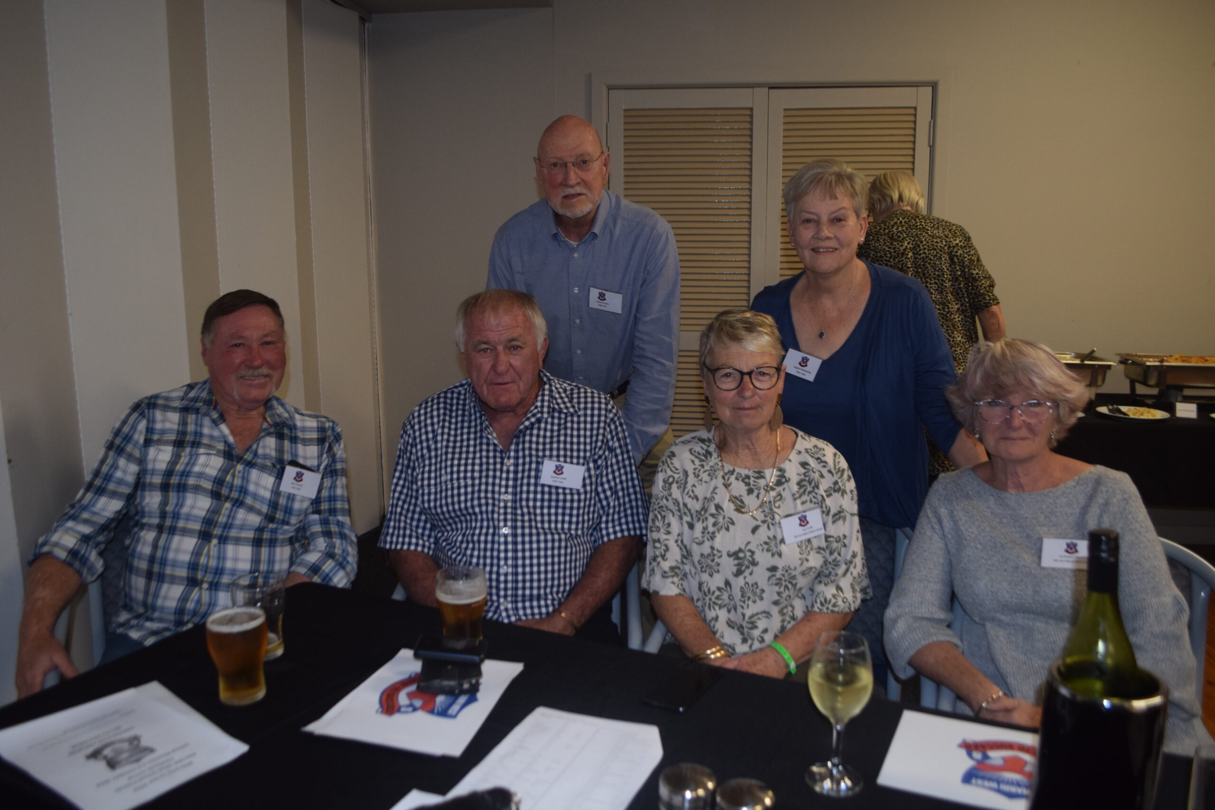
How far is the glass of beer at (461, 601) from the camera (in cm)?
151.7
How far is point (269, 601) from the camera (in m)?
1.47
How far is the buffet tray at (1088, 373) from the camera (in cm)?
444.1
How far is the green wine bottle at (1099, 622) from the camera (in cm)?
106.9
